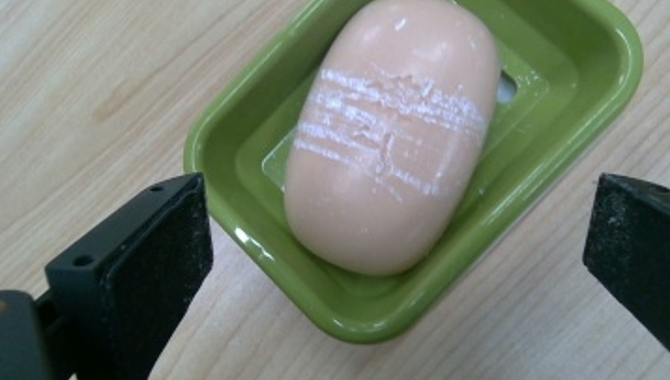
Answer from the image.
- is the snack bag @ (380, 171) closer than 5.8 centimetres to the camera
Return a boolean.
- I can't spot any snack bag.
- Can you see whether pixel (193, 313) or the green soap dish @ (577, 15) is farther from the camera?
- Pixel (193, 313) is the farther one.
- Does the peach soap bar sit beyond the 7.4 centimetres mark from the camera? Return a boolean.
- True
- What depth does the camera see pixel (225, 184) at in cm?
- 13.9 centimetres, roughly.
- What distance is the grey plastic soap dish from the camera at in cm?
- I'd need a view that shows the grey plastic soap dish, and this one doesn't.
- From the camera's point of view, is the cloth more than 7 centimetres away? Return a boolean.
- I'd need a view that shows the cloth, and this one doesn't.
